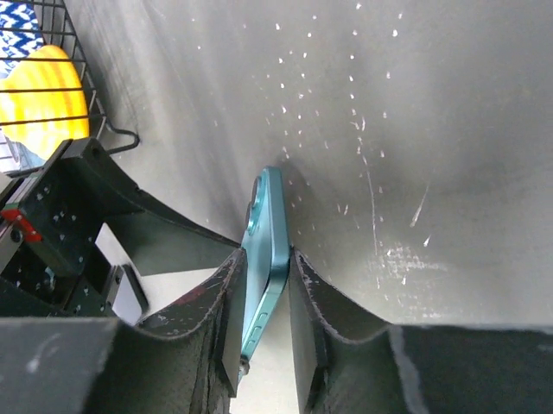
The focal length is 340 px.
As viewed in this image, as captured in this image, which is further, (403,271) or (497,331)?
(403,271)

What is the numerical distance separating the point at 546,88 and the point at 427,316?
0.313ft

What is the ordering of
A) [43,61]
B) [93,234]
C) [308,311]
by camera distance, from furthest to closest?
[43,61] > [93,234] > [308,311]

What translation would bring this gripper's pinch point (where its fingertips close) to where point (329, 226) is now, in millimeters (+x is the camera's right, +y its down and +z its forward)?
(31, -12, 23)

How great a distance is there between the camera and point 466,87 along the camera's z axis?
0.111m

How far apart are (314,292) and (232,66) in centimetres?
15.0

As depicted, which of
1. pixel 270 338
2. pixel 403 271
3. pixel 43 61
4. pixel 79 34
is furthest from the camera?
pixel 79 34

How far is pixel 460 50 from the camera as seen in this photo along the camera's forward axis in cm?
11.0

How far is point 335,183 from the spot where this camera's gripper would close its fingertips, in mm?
48

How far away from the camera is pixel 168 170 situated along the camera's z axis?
0.952 feet

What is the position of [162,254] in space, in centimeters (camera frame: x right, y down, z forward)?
(-7.4, 2.9, 22.2)

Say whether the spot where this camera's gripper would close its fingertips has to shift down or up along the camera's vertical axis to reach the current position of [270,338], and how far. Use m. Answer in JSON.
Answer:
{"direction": "down", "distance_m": 0.072}

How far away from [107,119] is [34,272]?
0.185 metres

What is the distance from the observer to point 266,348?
249 mm

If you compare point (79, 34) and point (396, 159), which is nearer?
point (396, 159)

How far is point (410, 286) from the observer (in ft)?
0.482

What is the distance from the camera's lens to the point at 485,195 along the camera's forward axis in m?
0.116

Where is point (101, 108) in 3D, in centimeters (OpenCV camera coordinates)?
(-16.0, -9.3, 30.8)

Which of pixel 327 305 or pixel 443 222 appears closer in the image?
pixel 327 305

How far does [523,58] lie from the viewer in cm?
9.9

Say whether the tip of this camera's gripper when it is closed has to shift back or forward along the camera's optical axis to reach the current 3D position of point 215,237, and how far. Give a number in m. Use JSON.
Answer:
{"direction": "forward", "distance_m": 0.067}

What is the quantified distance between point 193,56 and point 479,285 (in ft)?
0.675

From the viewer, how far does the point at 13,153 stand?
521 mm

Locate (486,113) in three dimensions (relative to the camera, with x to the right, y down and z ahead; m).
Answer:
(0.068, -0.032, 0.109)

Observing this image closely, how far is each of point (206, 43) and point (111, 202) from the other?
0.111 m

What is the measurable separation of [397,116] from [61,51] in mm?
343

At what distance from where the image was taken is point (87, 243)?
7.31 inches
